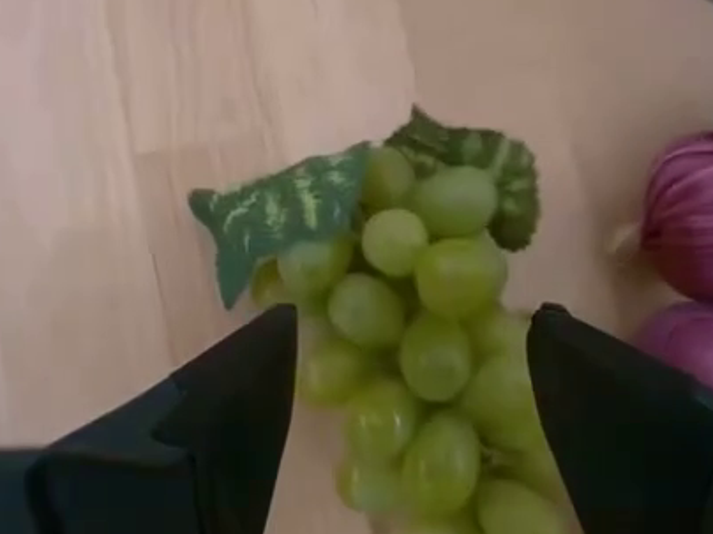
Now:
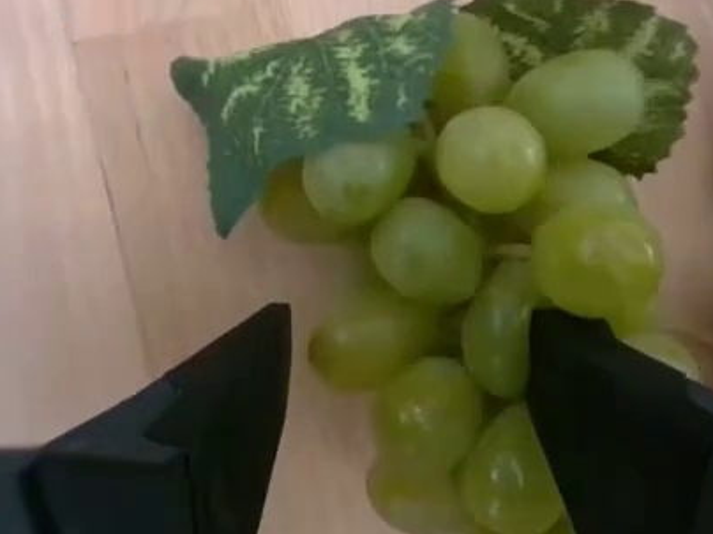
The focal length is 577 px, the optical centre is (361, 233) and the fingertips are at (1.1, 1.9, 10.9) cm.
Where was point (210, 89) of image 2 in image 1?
[215, 212]
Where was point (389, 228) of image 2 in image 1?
[338, 294]
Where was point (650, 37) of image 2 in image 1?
[507, 151]
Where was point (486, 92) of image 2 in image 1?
[397, 197]
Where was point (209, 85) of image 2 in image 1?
[214, 210]
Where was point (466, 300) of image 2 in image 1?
[397, 335]
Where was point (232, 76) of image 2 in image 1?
[229, 203]
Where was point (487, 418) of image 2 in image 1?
[421, 421]
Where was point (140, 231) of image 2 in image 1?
[175, 300]
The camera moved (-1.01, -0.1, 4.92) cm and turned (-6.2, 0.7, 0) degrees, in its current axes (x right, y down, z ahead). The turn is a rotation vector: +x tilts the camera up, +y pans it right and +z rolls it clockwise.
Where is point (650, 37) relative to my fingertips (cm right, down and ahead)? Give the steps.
In image 1: (507, 151)
Lens distortion: small
Corrected for the turn = (507, 151) rotated by (6.2, -0.7, 0) degrees = (503, 86)
Shift in x = 503 - 650 = -147 px
Pixels from centre = 503 - 361 = 142 px
Depth = (focal length * move right - pixels from centre * move ahead) / shift = (577 * (-1.01) - 142 * 4.92) / (-147) = (-582.77 - 698.64) / (-147) = -1281.41 / (-147) = 8.7 cm
Right of the camera = (x - centre x) * depth / focal length = (650 - 361) * 8.7 / 577 = 4.4 cm
Down from the camera = (y - centre y) * depth / focal length = (37 - 233) * 8.7 / 577 = -3.0 cm
Offset = (right, down, depth) - fingertips = (4.4, -3.0, 8.7) - (1.1, 1.9, 10.9) = (3.3, -4.9, -2.2) cm
Between the fingers? no
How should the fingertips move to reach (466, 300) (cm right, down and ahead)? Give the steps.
In image 1: (397, 335)
Lens distortion: small
Corrected for the turn = (397, 335) rotated by (6.2, -0.7, 0) degrees = (389, 272)
Shift in x = 389 - 466 = -77 px
Pixels from centre = 389 - 361 = 28 px
Depth = (focal length * move right - pixels from centre * move ahead) / shift = (577 * (-1.01) - 28 * 4.92) / (-77) = (-582.77 - 137.76) / (-77) = -720.53 / (-77) = 9.4 cm
Right of the camera = (x - centre x) * depth / focal length = (466 - 361) * 9.4 / 577 = 1.7 cm
Down from the camera = (y - centre y) * depth / focal length = (300 - 233) * 9.4 / 577 = 1.1 cm
Offset = (right, down, depth) - fingertips = (1.7, 1.1, 9.4) - (1.1, 1.9, 10.9) = (0.6, -0.8, -1.5) cm
Between the fingers? maybe
